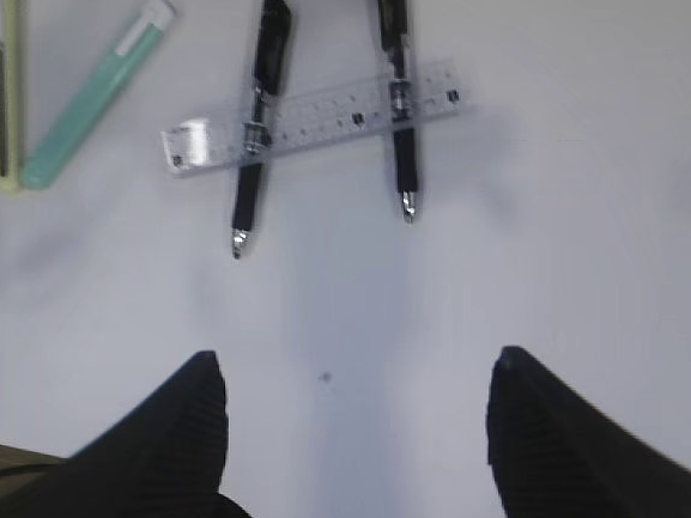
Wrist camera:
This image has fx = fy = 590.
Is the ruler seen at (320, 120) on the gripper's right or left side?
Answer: left
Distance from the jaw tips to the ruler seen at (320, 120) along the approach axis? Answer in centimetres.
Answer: 20.8 centimetres
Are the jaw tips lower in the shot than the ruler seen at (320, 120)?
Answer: yes
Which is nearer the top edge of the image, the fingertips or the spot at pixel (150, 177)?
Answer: the spot at pixel (150, 177)
